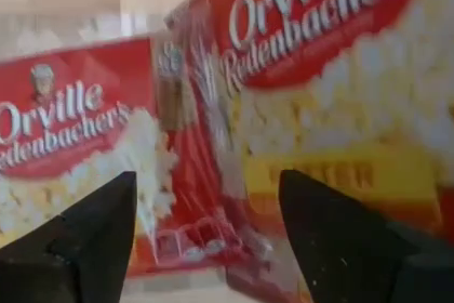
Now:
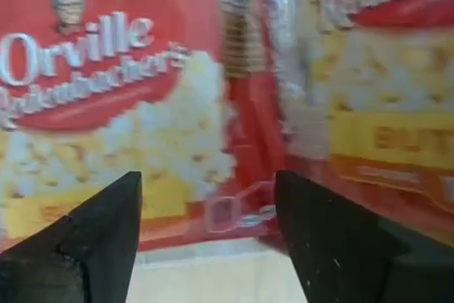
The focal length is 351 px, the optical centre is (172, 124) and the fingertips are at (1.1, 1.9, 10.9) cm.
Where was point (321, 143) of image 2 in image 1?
[240, 183]
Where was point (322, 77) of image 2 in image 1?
[233, 129]
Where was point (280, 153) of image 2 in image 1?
[216, 192]
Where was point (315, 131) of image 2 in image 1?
[235, 173]
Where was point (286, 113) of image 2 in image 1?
[217, 159]
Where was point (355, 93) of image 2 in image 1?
[252, 141]
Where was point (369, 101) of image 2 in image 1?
[261, 146]
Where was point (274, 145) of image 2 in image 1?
[211, 186]
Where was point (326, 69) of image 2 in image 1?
[234, 123]
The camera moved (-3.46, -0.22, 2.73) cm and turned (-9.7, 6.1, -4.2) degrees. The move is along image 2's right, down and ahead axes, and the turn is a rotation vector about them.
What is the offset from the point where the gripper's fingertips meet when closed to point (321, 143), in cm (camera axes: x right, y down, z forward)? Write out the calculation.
In image 1: (240, 183)
Lens distortion: small
Corrected for the turn = (240, 183) rotated by (9.7, -6.1, 4.2) degrees = (199, 126)
Disparity in x = 199 − 321 = -122 px
Pixels from centre = 199 − 172 = 27 px
Depth = (focal length × move right − pixels from centre × move ahead) ÷ disparity = (351 × (-3.46) − 27 × 2.73) ÷ (-122) = (-1214.46 − 73.71) ÷ (-122) = -1288.17 ÷ (-122) = 10.6 cm
Right of the camera = (x − centre x) × depth ÷ focal length = (321 − 172) × 10.6 ÷ 351 = 4.5 cm
Down from the camera = (y − centre y) × depth ÷ focal length = (143 − 124) × 10.6 ÷ 351 = 0.6 cm
Offset = (right, down, depth) − fingertips = (4.5, 0.6, 10.6) − (1.1, 1.9, 10.9) = (3.4, -1.3, -0.3) cm
Between the fingers? maybe
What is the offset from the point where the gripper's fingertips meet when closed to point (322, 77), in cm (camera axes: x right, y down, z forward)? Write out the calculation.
In image 1: (233, 129)
Lens distortion: small
Corrected for the turn = (233, 129) rotated by (9.7, -6.1, 4.2) degrees = (197, 73)
Disparity in x = 197 − 322 = -125 px
Pixels from centre = 197 − 172 = 25 px
Depth = (focal length × move right − pixels from centre × move ahead) ÷ disparity = (351 × (-3.46) − 25 × 2.73) ÷ (-125) = (-1214.46 − 68.25) ÷ (-125) = -1282.71 ÷ (-125) = 10.3 cm
Right of the camera = (x − centre x) × depth ÷ focal length = (322 − 172) × 10.3 ÷ 351 = 4.4 cm
Down from the camera = (y − centre y) × depth ÷ focal length = (77 − 124) × 10.3 ÷ 351 = -1.4 cm
Offset = (right, down, depth) − fingertips = (4.4, -1.4, 10.3) − (1.1, 1.9, 10.9) = (3.3, -3.3, -0.6) cm
Between the fingers? no
